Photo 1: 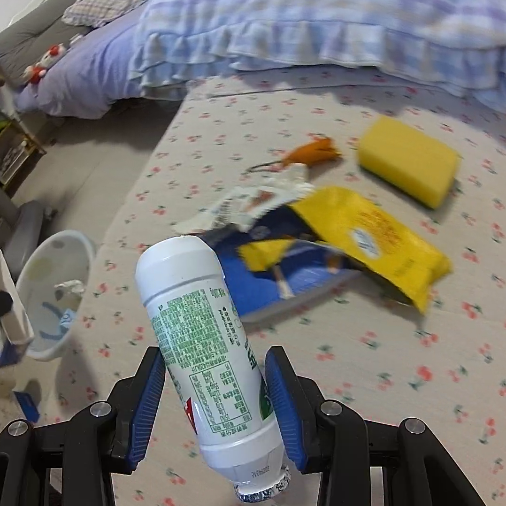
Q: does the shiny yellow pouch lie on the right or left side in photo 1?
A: Right.
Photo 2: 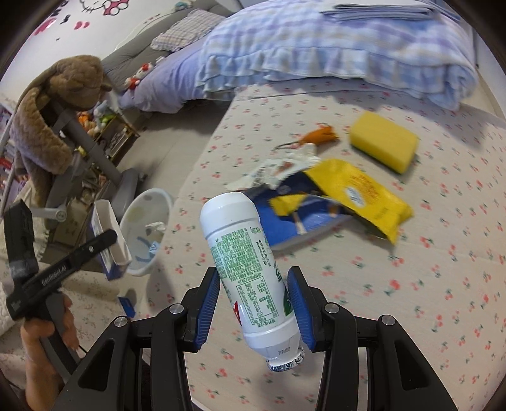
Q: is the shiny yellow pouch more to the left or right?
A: Right.
